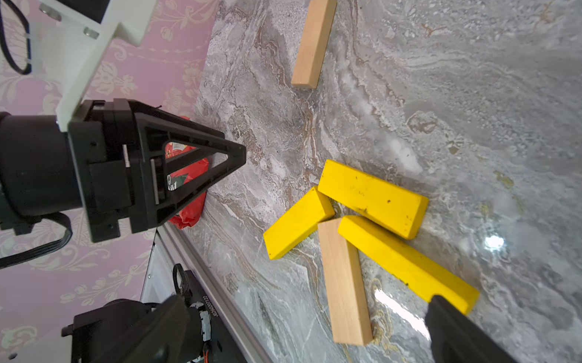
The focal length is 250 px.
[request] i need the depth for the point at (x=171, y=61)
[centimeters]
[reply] Roughly 53.0 cm from the viewpoint.
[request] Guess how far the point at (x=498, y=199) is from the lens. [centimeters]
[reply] Estimated at 14.6 cm.
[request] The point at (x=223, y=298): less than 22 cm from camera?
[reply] No
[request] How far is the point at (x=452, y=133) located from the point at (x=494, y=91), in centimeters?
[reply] About 3.3 cm apart.
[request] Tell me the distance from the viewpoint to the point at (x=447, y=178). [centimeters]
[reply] Looks like 16.8 cm.
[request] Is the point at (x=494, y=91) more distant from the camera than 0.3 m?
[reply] No
